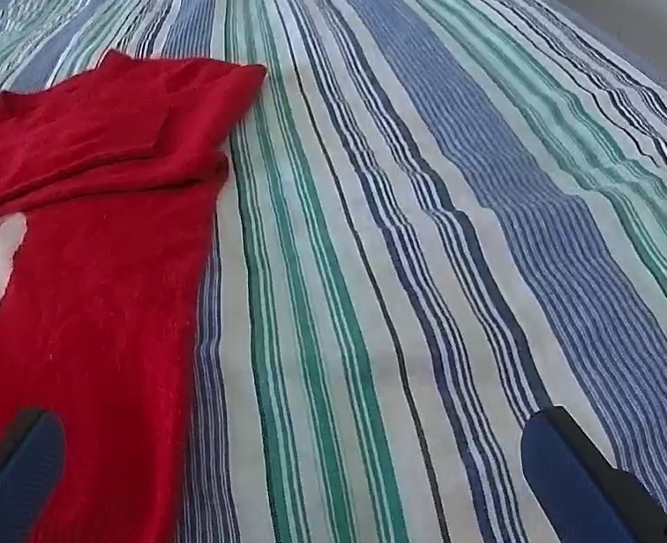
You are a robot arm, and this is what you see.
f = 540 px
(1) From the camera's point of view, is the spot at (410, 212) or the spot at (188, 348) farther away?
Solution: The spot at (410, 212)
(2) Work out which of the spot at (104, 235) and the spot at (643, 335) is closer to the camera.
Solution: The spot at (643, 335)
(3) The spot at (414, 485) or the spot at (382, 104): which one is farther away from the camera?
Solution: The spot at (382, 104)
